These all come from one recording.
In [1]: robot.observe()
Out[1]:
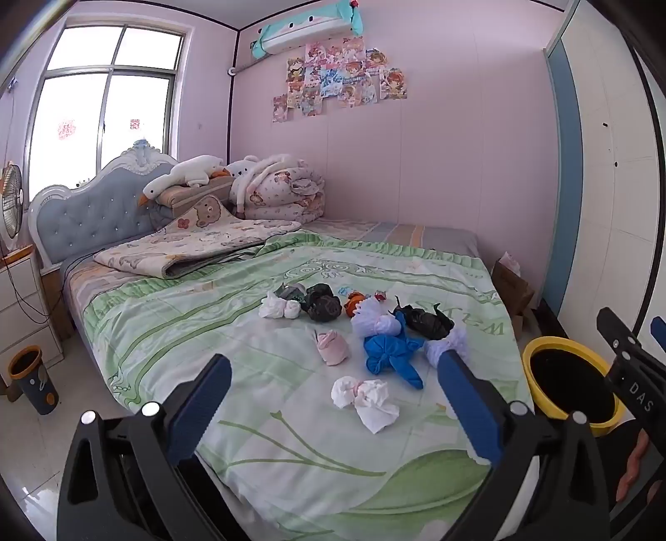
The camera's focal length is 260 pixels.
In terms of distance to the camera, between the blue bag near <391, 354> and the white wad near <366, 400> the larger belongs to the blue bag.
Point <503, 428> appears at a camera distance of 0.05 meters.
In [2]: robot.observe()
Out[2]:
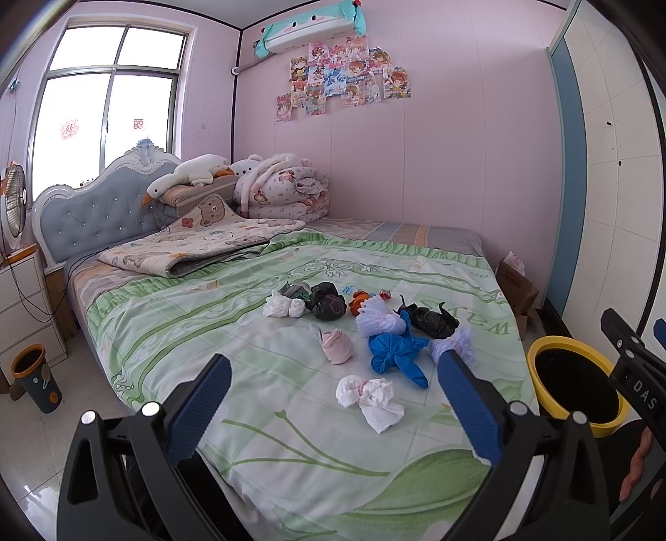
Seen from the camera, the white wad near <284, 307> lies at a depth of 0.48 meters.
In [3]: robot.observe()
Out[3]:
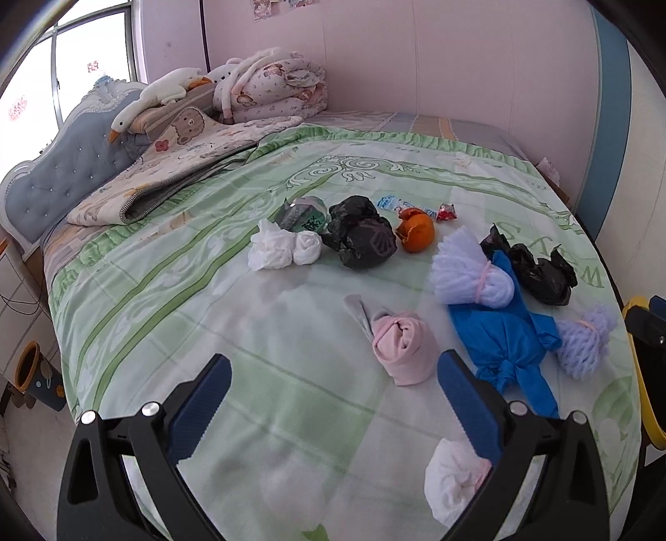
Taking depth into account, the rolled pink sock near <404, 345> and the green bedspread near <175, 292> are 0.25 meters apart.
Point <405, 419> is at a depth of 0.15 meters.
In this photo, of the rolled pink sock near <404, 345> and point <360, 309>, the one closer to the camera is the rolled pink sock near <404, 345>.
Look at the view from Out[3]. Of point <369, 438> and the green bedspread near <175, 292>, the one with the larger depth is the green bedspread near <175, 292>.
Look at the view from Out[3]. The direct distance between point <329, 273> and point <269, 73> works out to 1.31 meters.
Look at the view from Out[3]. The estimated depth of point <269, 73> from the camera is 0.96 meters.
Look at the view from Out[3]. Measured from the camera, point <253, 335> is 0.21 meters away.
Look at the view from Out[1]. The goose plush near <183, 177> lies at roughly 1.51 meters from the camera.
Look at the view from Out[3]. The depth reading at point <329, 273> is 0.26 meters.
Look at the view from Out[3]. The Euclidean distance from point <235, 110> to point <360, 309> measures 1.56 meters.
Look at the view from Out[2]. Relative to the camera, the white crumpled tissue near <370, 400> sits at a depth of 0.25 meters.
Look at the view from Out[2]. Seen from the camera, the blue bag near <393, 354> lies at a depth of 0.34 meters.
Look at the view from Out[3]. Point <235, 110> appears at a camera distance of 1.18 meters.
